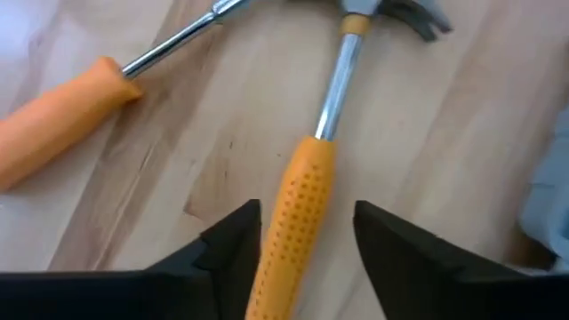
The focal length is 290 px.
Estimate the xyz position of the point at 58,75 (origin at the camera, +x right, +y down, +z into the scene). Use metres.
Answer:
(-0.106, -0.041, 0.132)

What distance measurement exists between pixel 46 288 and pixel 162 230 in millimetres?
110

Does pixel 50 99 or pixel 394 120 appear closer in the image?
pixel 50 99

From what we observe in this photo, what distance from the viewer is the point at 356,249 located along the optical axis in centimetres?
14.3

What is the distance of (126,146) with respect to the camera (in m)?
0.135

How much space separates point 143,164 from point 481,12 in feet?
0.593

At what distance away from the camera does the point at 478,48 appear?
142mm

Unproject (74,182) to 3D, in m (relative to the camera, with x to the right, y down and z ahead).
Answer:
(-0.100, 0.009, 0.134)

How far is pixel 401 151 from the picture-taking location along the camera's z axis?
142 millimetres

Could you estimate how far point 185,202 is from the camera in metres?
0.138

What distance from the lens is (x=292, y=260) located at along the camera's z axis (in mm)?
117

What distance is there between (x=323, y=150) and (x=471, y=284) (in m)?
0.078

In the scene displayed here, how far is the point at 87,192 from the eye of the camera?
0.442 ft

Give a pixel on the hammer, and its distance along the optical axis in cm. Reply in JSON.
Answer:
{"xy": [306, 192], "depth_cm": 11.9}

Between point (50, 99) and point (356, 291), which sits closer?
point (50, 99)

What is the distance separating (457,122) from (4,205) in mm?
221

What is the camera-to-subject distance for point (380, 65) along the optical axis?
0.140 m
